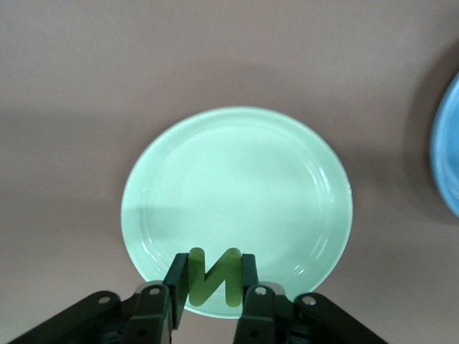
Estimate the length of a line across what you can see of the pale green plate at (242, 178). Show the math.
True size ≈ 19.0 cm
Edges: (126, 184), (351, 213)
Size in pixels = √((351 − 126)² + (213 − 184)²) = 227 px
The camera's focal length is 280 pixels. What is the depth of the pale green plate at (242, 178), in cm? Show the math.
Distance from the camera = focal length × true size / size in pixels = 280 × 19.0 / 227 = 23.4 cm
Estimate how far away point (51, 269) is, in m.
0.272
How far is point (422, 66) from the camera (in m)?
0.233
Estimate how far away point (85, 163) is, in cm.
24.4
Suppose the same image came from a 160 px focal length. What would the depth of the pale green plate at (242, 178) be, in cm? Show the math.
Distance from the camera = focal length × true size / size in pixels = 160 × 19.0 / 227 = 13.4 cm
